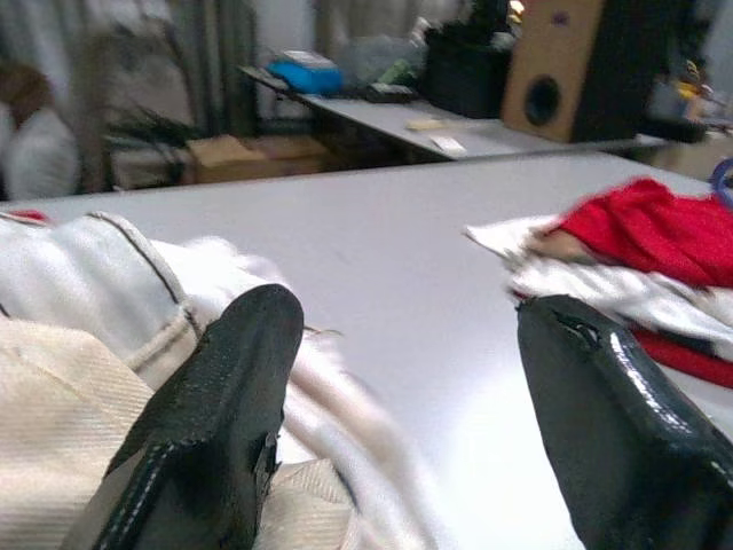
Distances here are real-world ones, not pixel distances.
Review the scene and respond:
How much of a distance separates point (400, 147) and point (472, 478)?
86.5 cm

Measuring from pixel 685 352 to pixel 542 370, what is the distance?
13.38 inches

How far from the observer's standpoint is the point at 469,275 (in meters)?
0.48

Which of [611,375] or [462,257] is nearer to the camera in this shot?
[611,375]

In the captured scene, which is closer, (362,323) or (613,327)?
(613,327)

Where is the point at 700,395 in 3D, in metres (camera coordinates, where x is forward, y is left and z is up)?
(0.335, -0.234, -0.084)

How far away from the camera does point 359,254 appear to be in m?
0.49

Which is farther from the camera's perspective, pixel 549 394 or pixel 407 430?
pixel 407 430

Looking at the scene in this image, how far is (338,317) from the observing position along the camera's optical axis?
384 mm

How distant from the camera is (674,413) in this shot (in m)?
0.06

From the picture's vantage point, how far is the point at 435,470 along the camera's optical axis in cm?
25.8

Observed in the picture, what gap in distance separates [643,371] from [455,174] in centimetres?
77.8

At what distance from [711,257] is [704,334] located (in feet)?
0.26

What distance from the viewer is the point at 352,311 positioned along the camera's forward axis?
15.54 inches

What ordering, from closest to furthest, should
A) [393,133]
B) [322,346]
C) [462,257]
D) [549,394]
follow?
[549,394] < [322,346] < [462,257] < [393,133]

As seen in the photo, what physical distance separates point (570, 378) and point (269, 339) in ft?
0.17

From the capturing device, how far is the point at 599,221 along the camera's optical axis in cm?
45.3

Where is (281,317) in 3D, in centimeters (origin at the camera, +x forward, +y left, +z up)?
(9.2, 1.8, -0.8)

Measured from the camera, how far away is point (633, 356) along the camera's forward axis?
2.76 inches

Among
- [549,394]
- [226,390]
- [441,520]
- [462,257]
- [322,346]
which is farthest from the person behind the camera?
[462,257]

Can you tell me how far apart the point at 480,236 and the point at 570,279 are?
155mm

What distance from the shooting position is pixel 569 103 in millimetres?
1013

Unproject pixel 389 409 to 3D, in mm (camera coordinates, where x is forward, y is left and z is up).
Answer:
(295, -10, -83)
